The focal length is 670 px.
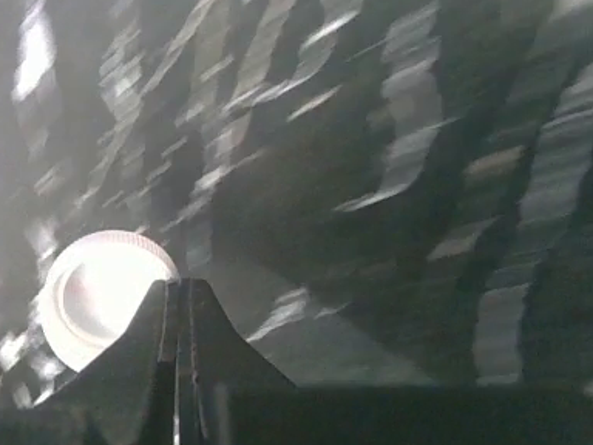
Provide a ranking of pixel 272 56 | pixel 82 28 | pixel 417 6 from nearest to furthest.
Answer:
pixel 417 6
pixel 272 56
pixel 82 28

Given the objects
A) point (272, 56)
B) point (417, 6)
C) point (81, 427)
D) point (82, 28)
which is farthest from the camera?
point (82, 28)

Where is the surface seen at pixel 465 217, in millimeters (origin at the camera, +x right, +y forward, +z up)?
(28, 121, 1)

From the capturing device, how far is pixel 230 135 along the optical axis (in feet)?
0.482

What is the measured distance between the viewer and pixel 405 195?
0.127m

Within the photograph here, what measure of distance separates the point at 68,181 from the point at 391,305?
10.8 centimetres

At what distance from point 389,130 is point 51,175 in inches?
4.80

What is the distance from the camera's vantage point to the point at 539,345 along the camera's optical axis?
124mm

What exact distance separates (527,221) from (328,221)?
4.0 centimetres

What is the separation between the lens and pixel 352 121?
0.126 metres

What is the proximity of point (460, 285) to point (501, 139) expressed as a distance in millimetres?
30

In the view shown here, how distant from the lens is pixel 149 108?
0.524 feet

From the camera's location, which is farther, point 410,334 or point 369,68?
point 410,334

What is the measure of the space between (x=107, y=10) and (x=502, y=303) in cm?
10.7

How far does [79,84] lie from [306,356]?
0.301ft

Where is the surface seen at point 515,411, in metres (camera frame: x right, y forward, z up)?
(0.011, 0.036, -0.009)

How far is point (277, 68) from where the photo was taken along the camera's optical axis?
0.131 meters

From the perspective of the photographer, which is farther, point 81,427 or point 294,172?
point 294,172

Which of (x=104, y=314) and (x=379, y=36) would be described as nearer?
(x=379, y=36)

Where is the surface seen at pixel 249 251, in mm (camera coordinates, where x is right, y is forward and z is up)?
(-12, 160, -7)

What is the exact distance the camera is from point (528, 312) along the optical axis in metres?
0.123

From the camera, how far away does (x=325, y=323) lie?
15.4 centimetres

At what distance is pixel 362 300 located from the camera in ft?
0.474
